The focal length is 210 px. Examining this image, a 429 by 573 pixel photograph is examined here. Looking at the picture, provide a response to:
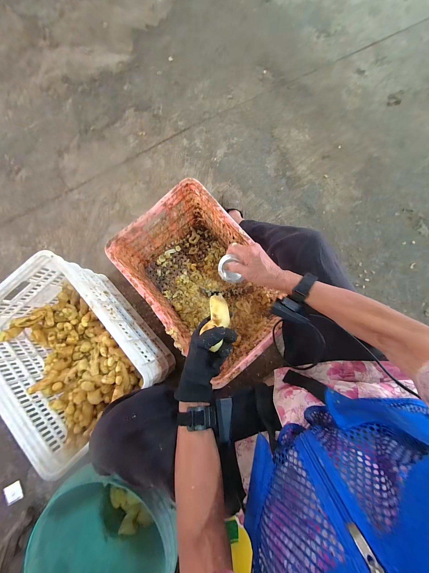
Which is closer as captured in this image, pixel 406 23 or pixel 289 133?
pixel 289 133

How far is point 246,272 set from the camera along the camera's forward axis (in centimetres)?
41.2

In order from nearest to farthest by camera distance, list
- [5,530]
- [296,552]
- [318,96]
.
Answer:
1. [296,552]
2. [5,530]
3. [318,96]

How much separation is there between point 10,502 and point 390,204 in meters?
1.848

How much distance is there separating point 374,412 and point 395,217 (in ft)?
2.863

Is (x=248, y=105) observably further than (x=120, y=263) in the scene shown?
Yes

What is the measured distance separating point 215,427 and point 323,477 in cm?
19.6

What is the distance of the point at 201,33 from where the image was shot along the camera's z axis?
1031 millimetres

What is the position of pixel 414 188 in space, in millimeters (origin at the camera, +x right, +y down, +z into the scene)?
(837, -409, 864)

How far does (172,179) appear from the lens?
3.107 ft

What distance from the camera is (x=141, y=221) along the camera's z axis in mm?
629

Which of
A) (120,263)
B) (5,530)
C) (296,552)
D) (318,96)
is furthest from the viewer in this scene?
(318,96)

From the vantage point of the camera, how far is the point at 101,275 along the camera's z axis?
85.6 centimetres

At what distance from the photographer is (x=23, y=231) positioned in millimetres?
930

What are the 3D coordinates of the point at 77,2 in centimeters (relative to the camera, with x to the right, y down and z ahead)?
(-73.3, -152.1, 110.9)

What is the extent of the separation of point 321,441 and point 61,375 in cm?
75.2

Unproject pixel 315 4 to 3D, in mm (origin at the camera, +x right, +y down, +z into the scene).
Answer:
(528, -1477, 1085)

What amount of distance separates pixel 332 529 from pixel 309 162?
3.656ft

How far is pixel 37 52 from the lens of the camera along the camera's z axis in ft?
3.684

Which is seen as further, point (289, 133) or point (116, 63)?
point (116, 63)

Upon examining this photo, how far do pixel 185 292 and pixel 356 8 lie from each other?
172.3cm

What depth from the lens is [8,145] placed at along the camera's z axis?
101.8 cm

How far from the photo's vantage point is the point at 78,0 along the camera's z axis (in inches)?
43.76
